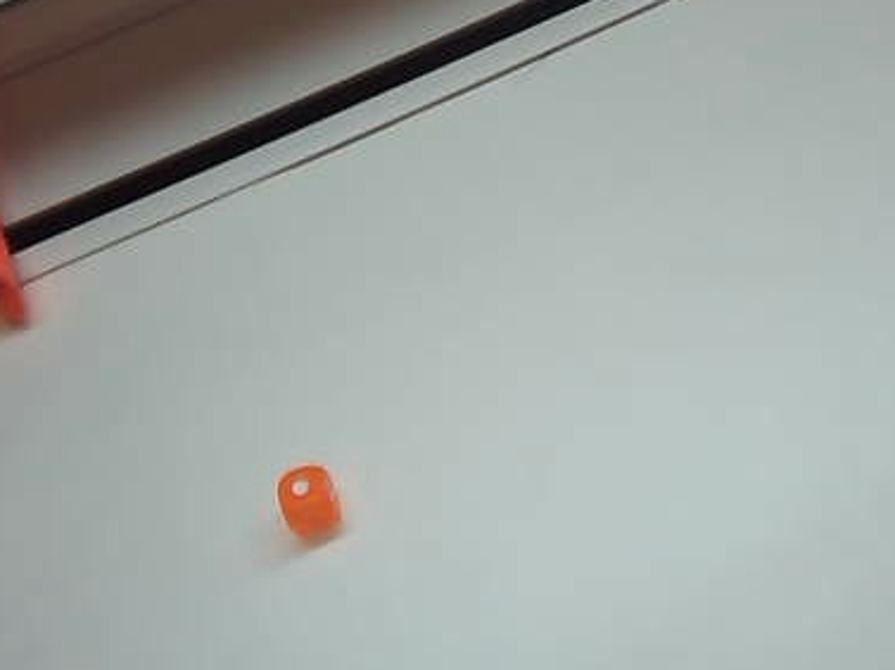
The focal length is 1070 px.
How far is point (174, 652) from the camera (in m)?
0.244
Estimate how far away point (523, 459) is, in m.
0.257
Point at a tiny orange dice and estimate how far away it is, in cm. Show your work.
Location: (307, 495)
Edge pixels: (297, 466), (321, 539)
Span in the image = sqrt((321 - 297)^2 + (539 - 466)^2) = 77 px
Physical span: about 1.8 cm
Distance = focal length * physical span / span in the image = 1070 * 1.8 / 77 = 25.0 cm
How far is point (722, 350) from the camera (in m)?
0.265
